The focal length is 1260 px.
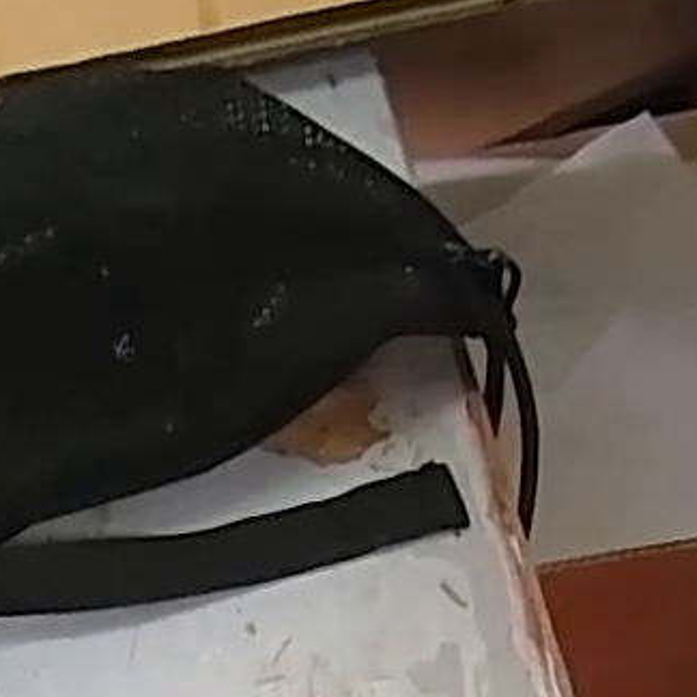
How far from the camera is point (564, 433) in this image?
41.94 inches

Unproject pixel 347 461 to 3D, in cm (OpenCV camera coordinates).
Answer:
(-0.1, 3.9, 43.1)

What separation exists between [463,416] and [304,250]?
86mm

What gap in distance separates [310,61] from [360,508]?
21.0 centimetres

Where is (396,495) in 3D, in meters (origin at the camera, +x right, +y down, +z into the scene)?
(0.016, 0.049, 0.420)

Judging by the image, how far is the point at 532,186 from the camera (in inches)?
35.90

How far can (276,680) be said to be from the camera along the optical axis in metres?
0.38

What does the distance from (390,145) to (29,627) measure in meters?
0.25

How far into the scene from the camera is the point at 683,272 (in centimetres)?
101.5

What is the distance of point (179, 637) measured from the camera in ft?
1.28

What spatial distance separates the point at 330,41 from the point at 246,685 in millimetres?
274

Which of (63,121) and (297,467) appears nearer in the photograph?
(63,121)

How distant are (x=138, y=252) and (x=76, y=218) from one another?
22mm

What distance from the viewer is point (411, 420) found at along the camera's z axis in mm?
444

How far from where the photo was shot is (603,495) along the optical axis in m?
1.09

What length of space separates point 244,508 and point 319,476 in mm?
29

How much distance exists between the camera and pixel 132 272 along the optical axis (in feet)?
1.26

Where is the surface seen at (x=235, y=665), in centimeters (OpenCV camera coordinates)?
(-3.5, 9.8, 38.4)

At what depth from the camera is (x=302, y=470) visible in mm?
428
